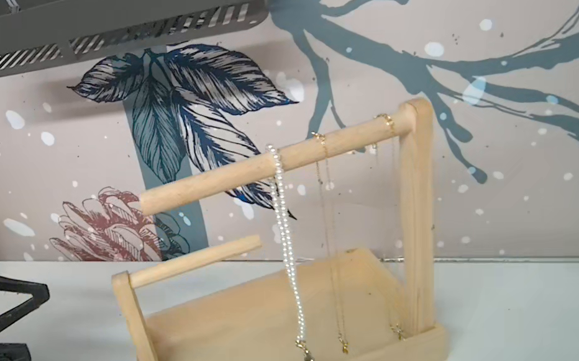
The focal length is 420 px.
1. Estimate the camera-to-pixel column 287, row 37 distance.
51.8 cm
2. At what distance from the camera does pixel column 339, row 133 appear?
34.2 cm
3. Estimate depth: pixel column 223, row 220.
64.1 cm
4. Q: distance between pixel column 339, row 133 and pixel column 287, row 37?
22.2 cm
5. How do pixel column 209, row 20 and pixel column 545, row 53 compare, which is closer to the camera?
pixel column 209, row 20
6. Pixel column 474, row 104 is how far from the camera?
53.4 cm
